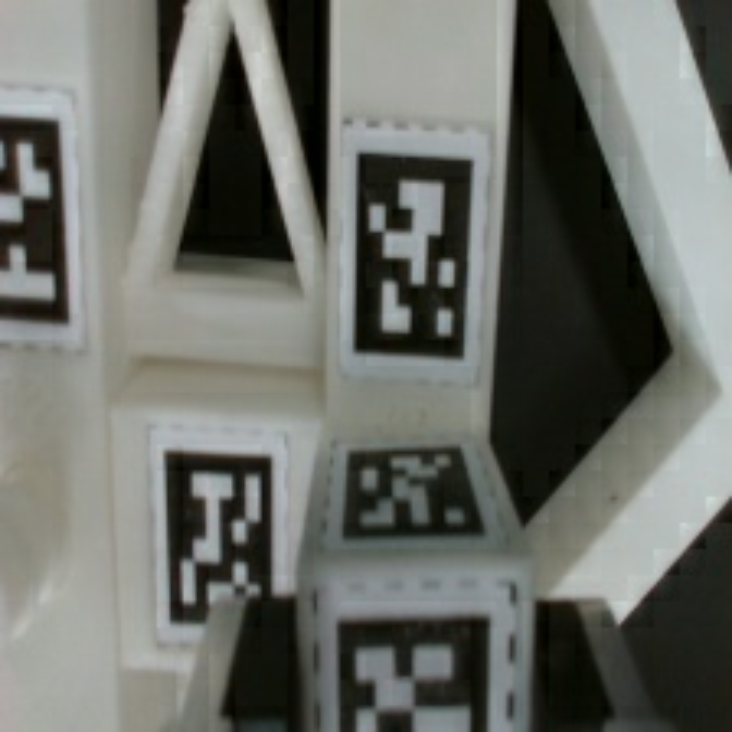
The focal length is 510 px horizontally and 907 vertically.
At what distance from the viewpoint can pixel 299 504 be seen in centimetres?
9.6

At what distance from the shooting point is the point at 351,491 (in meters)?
0.073

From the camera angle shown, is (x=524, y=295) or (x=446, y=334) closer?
(x=446, y=334)

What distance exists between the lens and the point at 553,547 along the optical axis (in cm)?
18.5

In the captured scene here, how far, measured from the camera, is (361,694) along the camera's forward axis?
2.48 inches

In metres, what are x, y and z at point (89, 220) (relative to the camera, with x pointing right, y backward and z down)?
(-0.048, -0.089, -0.013)

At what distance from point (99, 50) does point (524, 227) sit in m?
0.143

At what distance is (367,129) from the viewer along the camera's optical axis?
84 mm

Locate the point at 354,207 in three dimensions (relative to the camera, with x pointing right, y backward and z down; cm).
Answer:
(-0.3, -8.6, -1.4)

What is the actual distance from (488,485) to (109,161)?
0.072 m

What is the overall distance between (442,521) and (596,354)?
0.147 m

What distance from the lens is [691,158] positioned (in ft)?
0.510

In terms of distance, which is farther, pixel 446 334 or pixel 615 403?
pixel 615 403

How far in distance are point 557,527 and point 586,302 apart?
4.8cm

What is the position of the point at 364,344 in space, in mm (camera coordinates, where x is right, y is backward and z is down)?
(-1, -90, -2)

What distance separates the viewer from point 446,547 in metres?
0.064

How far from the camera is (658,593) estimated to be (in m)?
0.210

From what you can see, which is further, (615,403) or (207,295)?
(615,403)

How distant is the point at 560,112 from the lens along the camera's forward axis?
18.2cm

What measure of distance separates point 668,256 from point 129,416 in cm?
15.8
